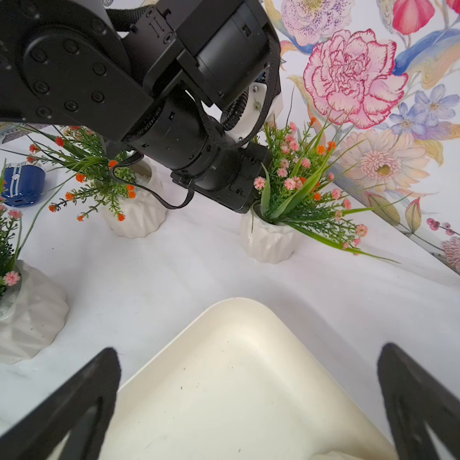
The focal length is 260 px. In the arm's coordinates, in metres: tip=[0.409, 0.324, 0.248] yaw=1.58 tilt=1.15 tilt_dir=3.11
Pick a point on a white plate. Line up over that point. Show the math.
White plate: pixel (234, 393)
Going straight down, the gripper lands at: (226, 417)
Offset right in the picture ≈ 0.006 m
Offset up in the picture ≈ 0.019 m
Picture right, in the arm's axes = (cos(yaw), sin(yaw)) = (cos(1.58), sin(1.58)) = (-0.009, 1.000)
Picture up, in the arm's axes = (-sin(yaw), cos(yaw)) = (-1.000, -0.009)
Move = offset right * picture right + offset up * picture up = 0.006 * (-0.009, 1.000) + 0.019 * (-1.000, -0.009) = (-0.019, 0.006) m
New position = tip + move = (0.409, 0.324) + (-0.019, 0.006) = (0.390, 0.330) m
Distance to move = sqrt((-0.019)^2 + 0.006^2) = 0.01992 m
Lined up to begin with (within 0.02 m)? 0.01992 < 0.02, so yes
